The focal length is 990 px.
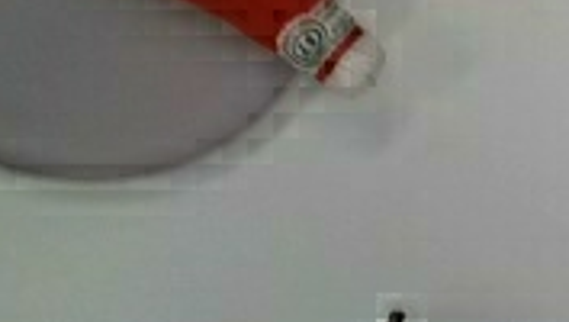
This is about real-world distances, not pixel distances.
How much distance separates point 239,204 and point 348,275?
6.2 centimetres

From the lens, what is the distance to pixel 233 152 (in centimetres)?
47.1

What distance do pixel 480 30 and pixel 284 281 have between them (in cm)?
15.2

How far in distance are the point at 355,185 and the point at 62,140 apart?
5.25 inches

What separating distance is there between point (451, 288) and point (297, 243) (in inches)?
3.06

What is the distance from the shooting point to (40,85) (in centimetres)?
46.4

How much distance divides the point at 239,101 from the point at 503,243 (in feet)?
0.469

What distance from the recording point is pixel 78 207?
0.497m

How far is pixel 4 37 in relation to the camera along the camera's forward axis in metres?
0.460

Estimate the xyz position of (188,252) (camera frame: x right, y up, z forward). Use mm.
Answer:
(-45, -44, 487)

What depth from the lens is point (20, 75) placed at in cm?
46.3

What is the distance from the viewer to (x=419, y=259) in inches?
18.83

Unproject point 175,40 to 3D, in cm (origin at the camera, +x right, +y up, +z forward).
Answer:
(-4.7, 5.3, 45.5)

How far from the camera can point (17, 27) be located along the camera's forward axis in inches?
18.03

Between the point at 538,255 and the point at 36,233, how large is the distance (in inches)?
9.52

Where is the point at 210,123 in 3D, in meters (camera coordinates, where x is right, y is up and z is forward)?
(-0.033, 0.017, 0.468)

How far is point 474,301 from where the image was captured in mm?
475

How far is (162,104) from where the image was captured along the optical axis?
0.464 meters
